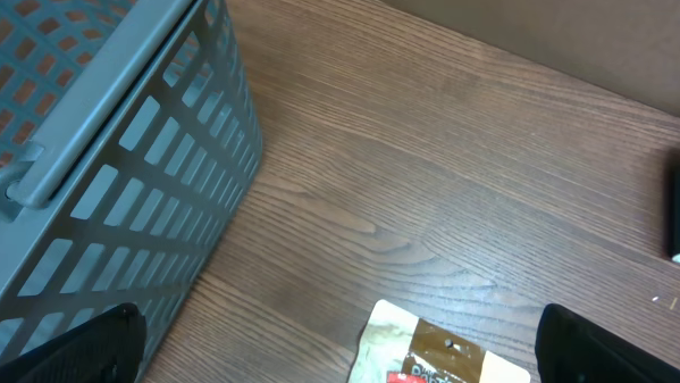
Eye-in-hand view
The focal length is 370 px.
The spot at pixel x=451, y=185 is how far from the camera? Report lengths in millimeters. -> Measured from the camera, the spot at pixel x=451, y=185 is 399 mm away.
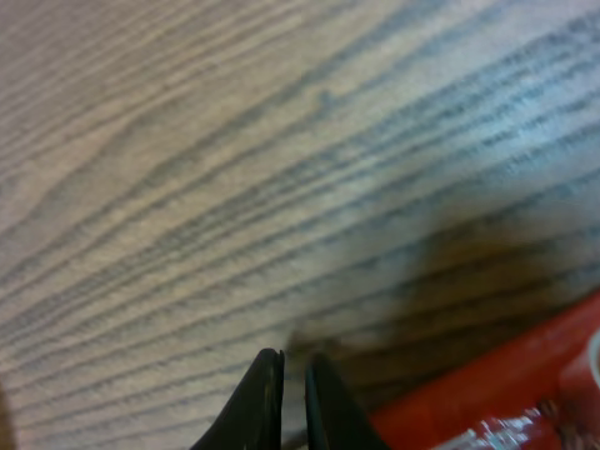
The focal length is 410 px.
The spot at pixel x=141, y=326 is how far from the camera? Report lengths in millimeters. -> Measured from the camera, the spot at pixel x=141, y=326 is 131 mm away.
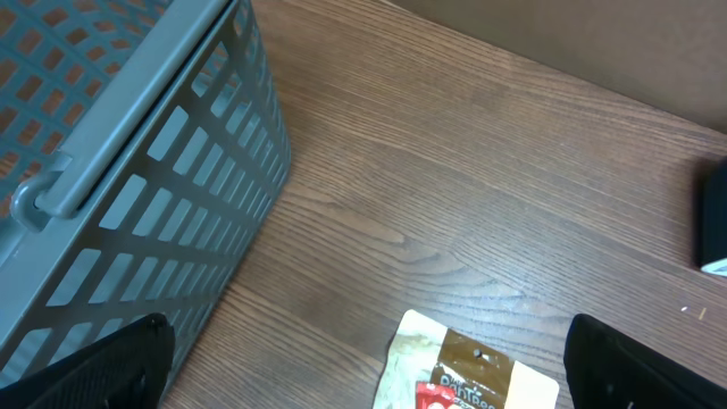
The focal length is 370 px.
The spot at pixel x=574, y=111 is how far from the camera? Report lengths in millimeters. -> Measured from the camera, the spot at pixel x=574, y=111 is 417 mm away.
